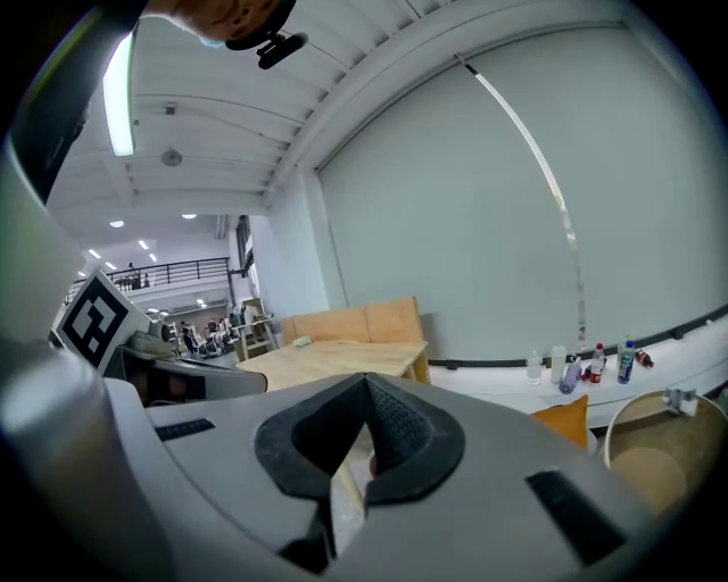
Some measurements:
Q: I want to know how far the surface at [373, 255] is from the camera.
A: Around 140.9 centimetres.
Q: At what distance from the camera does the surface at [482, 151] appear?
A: Around 73.7 centimetres.
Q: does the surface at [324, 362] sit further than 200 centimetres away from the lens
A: No.
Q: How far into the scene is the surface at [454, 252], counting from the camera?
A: Around 98.7 centimetres.
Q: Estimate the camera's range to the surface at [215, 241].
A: Around 589.2 centimetres.
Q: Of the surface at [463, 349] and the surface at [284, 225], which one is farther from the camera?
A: The surface at [284, 225].
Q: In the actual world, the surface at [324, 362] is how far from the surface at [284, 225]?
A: Around 180.2 centimetres.
